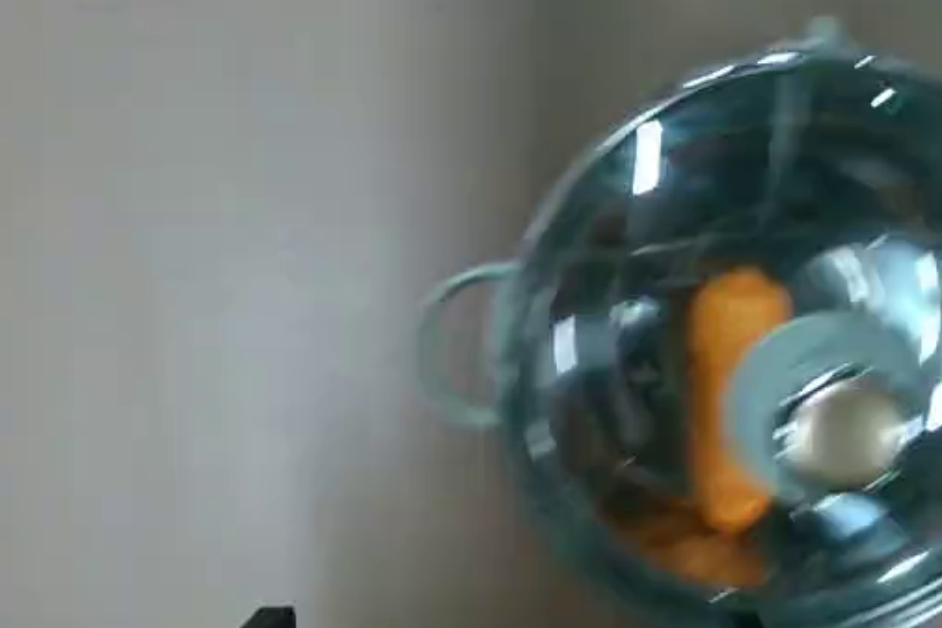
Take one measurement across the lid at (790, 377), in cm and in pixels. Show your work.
True span ≈ 25.2 cm
Edges: (672, 614), (938, 82)
Apparent span = √((938 − 672)² + (614 − 82)²) = 595 px
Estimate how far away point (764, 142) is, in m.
0.30
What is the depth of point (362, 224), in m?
0.40
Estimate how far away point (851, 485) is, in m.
0.23
